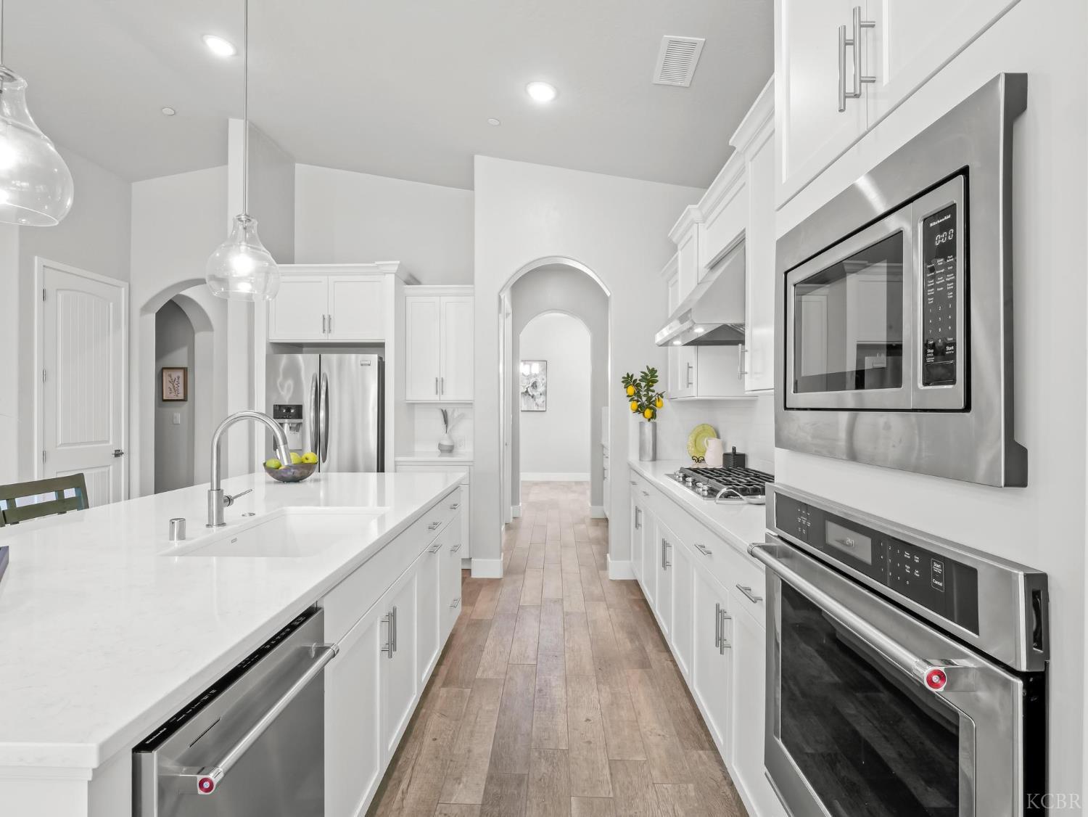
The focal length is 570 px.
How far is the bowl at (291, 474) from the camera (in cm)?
310.0
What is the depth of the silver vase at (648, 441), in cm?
423.5
